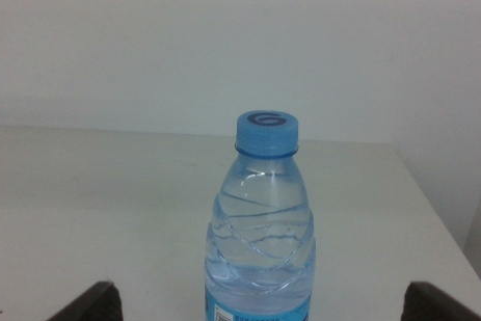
**Question:** need width of the blue cap
(Unit: centimetres) Return JSON.
**Answer:** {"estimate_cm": 2.9}

**Question:** The blue cap is how far from the camera? (Unit: centimetres) Return JSON.
**Answer:** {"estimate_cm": 22.4}

**Question:** From where this photo was taken, how far away is the bottle? (Unit: centimetres) Return JSON.
**Answer:** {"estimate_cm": 23.9}

**Question:** The blue cap at pixel [266, 136] and the bottle at pixel [262, 243]: distance? (Unit: centimetres) Return JSON.
**Answer:** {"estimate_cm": 5.5}

